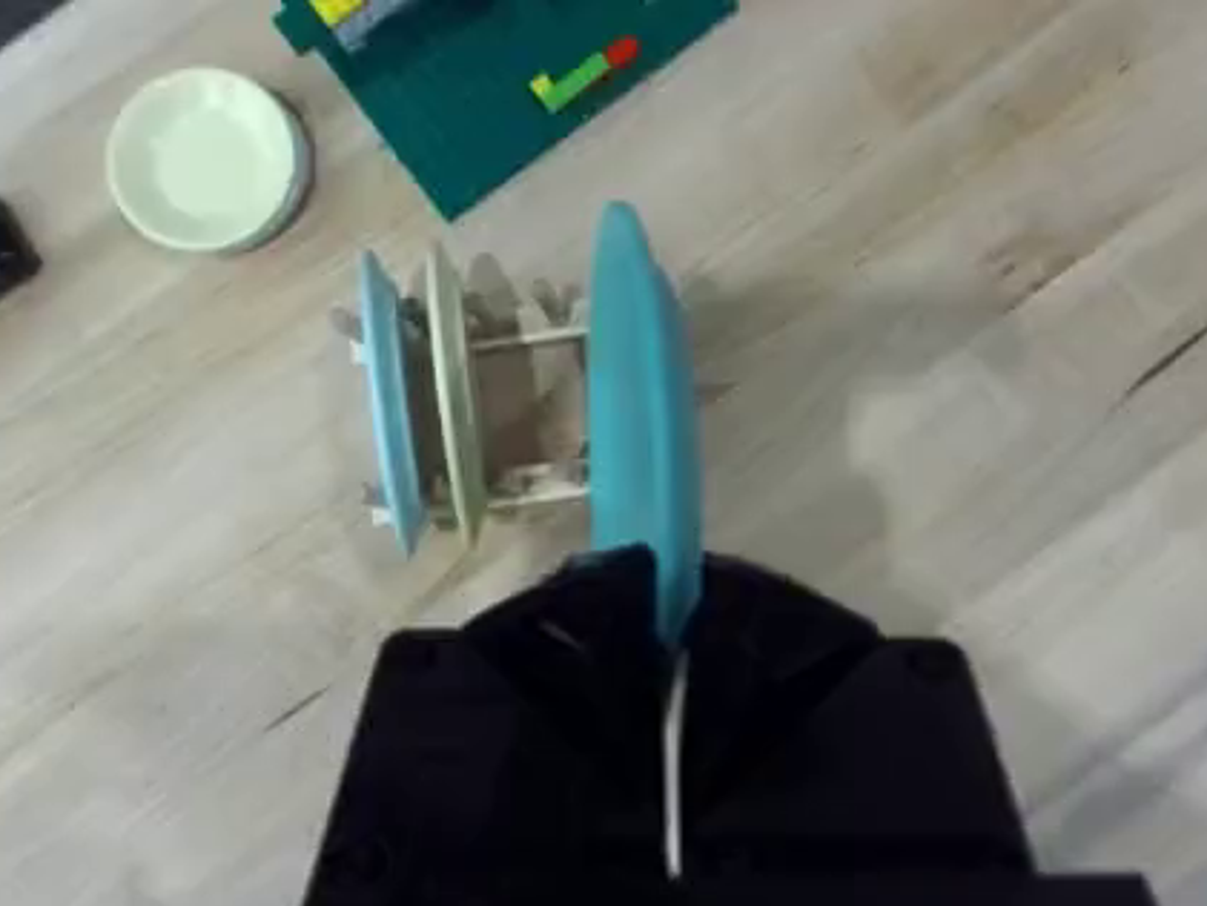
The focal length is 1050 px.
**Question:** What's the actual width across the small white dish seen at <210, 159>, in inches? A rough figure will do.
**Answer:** 3 inches

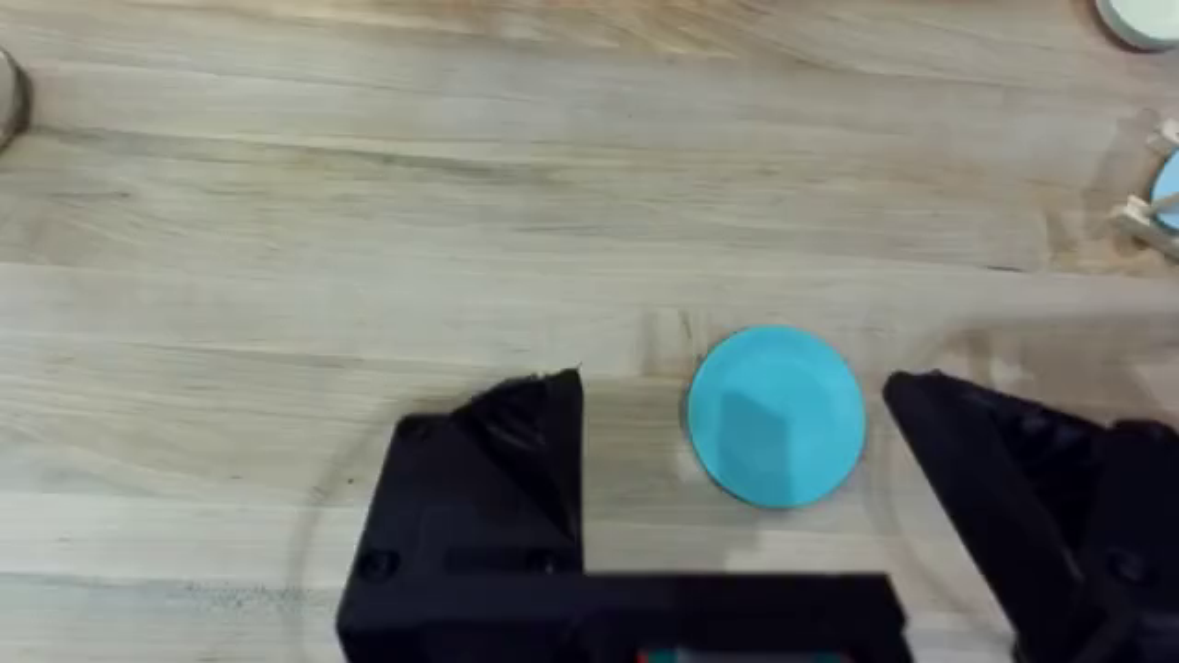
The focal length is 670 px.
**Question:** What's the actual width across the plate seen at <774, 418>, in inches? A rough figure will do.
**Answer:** 5 inches

